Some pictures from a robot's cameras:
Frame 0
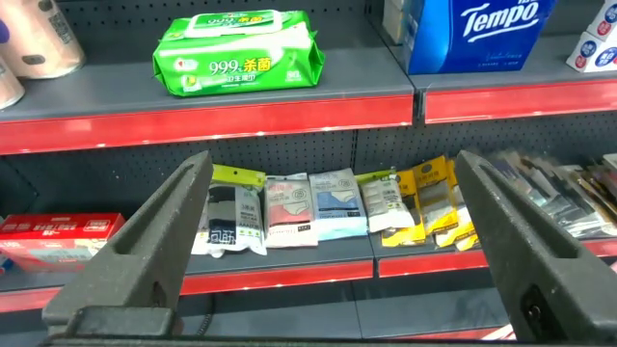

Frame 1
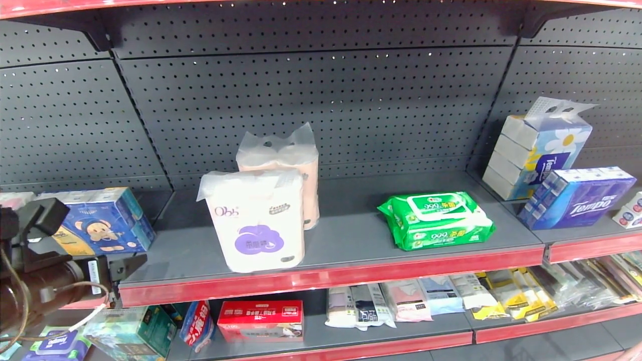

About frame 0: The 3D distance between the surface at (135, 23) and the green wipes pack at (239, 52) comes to 14.3 in.
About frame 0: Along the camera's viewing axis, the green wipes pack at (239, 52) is 14.4 in out.
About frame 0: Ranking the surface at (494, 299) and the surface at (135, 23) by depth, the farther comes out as the surface at (494, 299).
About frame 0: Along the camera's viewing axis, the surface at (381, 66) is 17.4 in out.
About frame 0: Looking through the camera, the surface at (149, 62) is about 19.1 in away.
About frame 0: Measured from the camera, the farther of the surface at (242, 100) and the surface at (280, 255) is the surface at (280, 255).
